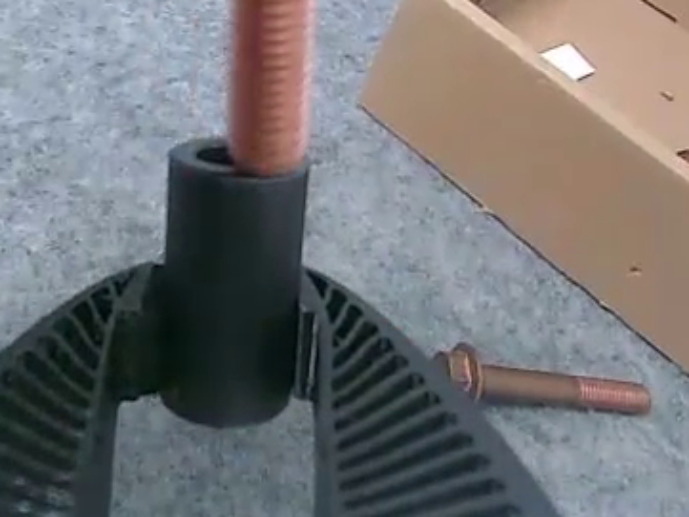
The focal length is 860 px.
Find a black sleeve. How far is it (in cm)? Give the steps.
Location: (233, 281)
Edge pixels: (154, 276), (299, 292)
Size in pixels = √((299 - 154)² + (292 - 276)²) = 146 px
True size ≈ 2.1 cm
Distance from the camera = focal length × true size / size in pixels = 860 × 2.1 / 146 = 12.4 cm
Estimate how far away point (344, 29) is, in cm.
37.0
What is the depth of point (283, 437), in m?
0.25
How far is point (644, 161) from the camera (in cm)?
26.8
